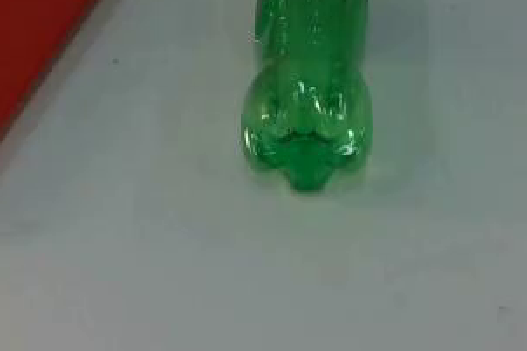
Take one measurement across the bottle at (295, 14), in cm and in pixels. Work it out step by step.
Actual size ≈ 5.6 cm
Edges: (255, 14), (365, 14)
Size in the image = 365 - 255 = 110 px
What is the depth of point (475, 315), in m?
0.456
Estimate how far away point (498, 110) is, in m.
0.533
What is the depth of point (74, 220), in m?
0.501
